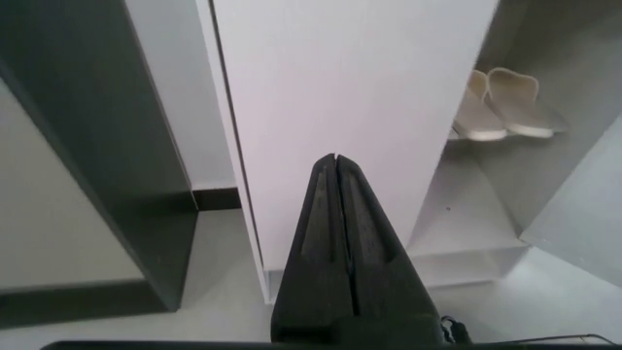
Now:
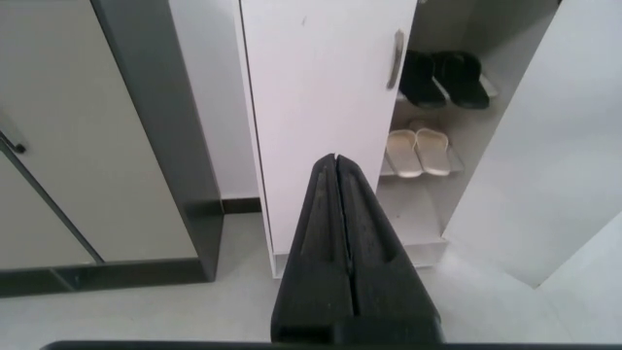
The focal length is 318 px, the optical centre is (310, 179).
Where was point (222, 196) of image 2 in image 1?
[193, 187]
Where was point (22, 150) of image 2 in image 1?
out of view
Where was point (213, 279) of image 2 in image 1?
[176, 306]
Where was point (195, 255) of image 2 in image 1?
[140, 275]
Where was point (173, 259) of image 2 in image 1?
[106, 282]
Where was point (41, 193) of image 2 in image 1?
out of view
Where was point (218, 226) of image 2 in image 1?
[188, 227]
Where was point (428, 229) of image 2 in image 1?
[496, 227]
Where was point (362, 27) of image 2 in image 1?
out of view
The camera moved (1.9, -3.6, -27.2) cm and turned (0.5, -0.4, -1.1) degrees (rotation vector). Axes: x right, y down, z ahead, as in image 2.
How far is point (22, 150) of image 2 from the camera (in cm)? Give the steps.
Match in image 1: out of view, so can't triangulate
Depth by eye ≈ 50.2 cm
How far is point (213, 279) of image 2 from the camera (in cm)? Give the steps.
Match in image 1: (176, 306)
Lens distortion: small
Corrected for the turn = (176, 306) rotated by (-0.5, 0.4, 1.1) degrees = (176, 306)
Shift in x = 176 − 213 = -37 px
Pixels from centre = 176 − 310 = -134 px
Depth = (focal length × move right − pixels from centre × move ahead) / shift = (318 × 1.9 − (-134) × (-27.2)) / (-37) = (604.2 − 3644.8) / (-37) = -3040.6 / (-37) = 82.2 cm
